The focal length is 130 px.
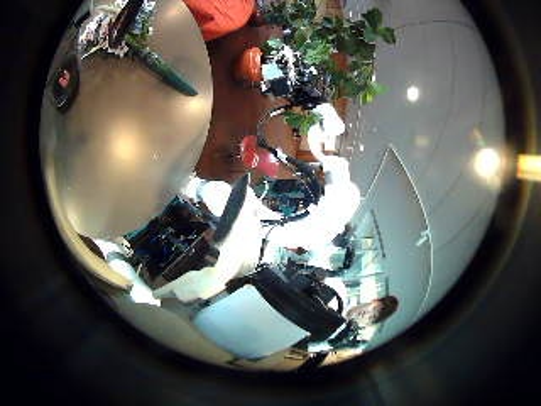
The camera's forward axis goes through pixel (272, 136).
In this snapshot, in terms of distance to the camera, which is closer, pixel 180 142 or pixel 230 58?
pixel 180 142

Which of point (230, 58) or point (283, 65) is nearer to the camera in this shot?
point (283, 65)

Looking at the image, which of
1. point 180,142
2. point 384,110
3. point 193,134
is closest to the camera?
point 180,142

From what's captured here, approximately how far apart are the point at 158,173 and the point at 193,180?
0.174 m

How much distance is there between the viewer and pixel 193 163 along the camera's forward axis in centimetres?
48.7

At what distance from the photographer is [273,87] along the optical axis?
0.796ft

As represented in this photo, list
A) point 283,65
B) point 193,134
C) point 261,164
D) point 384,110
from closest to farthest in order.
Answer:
point 283,65, point 193,134, point 261,164, point 384,110

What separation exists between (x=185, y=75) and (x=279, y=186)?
105.77 inches

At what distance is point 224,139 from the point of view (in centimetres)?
179.9

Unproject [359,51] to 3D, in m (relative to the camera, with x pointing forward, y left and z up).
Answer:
(1.067, -0.963, 0.958)

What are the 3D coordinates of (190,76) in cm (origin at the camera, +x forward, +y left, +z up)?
(44.5, 34.5, 25.4)

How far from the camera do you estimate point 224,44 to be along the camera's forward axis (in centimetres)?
161.6

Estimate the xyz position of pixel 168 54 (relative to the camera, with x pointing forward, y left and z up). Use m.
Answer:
(0.327, 0.384, 0.304)

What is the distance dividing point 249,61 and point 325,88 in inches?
64.59

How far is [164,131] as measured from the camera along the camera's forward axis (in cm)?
36.3

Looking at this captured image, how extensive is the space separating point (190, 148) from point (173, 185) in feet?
0.541

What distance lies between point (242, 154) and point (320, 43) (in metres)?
1.404

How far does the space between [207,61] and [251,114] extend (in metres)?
2.044

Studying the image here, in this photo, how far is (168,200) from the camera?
0.353 metres

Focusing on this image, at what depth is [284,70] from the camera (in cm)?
26.1

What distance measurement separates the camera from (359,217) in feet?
10.145

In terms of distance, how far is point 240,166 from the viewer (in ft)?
7.357
